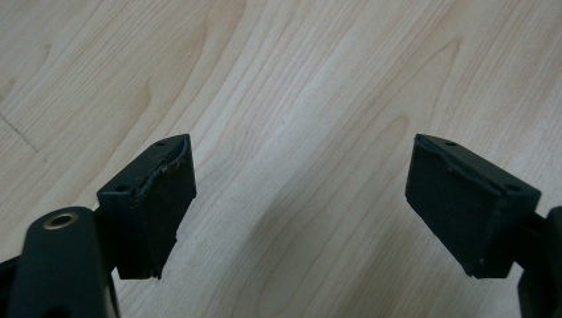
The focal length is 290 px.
**Question:** Of the surface at (39, 130) and the surface at (464, 298), which one is farther from the camera?
a: the surface at (464, 298)
b: the surface at (39, 130)
**Answer:** b

**Question:** Which is at a greater distance from the camera, the surface at (415, 255) or the surface at (40, 225)?
a: the surface at (415, 255)
b: the surface at (40, 225)
**Answer:** a

**Question:** The surface at (168, 117) or the surface at (378, 184), farther from camera?
a: the surface at (378, 184)
b: the surface at (168, 117)
**Answer:** b

**Question:** camera to the surface at (228, 227) distance pls
a: 0.126m
b: 0.261m
c: 0.376m
d: 0.181m
**Answer:** a

